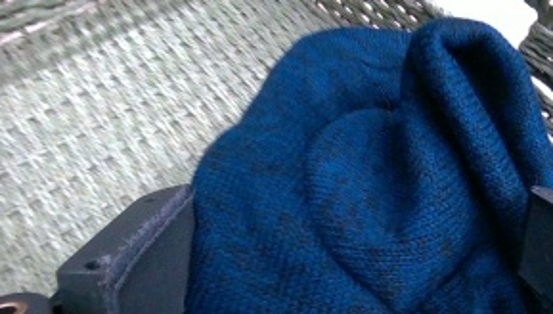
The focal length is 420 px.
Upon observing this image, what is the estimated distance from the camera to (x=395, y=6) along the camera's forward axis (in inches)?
9.39

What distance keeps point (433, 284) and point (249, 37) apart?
24.2cm

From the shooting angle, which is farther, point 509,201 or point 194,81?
point 194,81

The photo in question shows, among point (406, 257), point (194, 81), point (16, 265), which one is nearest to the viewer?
point (406, 257)

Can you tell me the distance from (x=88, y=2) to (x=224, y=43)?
98 mm

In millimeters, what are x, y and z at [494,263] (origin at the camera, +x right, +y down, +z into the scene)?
(50, 24, 89)

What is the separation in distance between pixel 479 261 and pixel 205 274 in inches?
2.40

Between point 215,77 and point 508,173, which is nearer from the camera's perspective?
point 508,173

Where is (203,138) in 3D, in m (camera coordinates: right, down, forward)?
(-0.043, -0.011, 0.256)

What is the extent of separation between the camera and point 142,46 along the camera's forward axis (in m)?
0.293

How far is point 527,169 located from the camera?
9.0 centimetres

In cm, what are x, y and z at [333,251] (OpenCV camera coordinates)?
(1.2, 2.0, 8.5)

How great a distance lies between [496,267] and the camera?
8.9 centimetres

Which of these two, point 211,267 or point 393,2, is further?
point 393,2

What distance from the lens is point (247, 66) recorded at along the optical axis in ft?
0.925

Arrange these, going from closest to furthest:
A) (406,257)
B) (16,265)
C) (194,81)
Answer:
1. (406,257)
2. (16,265)
3. (194,81)

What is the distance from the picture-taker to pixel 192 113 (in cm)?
26.5

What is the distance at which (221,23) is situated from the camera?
0.302 m

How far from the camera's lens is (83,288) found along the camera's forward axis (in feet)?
0.216

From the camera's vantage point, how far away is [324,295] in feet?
0.270

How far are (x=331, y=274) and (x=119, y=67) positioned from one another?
0.798 feet
